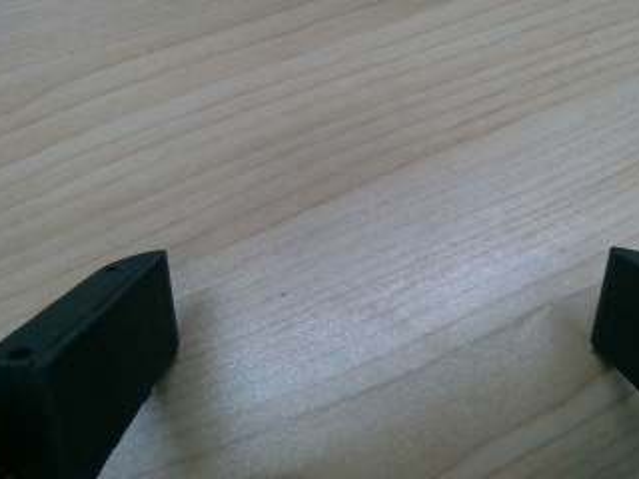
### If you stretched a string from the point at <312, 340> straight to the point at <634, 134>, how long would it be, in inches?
around 3.8 inches

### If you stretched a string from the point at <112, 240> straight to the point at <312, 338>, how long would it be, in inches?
around 2.0 inches

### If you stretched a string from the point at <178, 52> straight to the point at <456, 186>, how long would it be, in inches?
around 3.5 inches

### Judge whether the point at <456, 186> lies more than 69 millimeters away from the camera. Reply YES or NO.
YES

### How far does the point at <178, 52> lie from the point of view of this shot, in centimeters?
around 12.7 centimeters

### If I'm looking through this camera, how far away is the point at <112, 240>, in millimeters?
around 100 millimeters

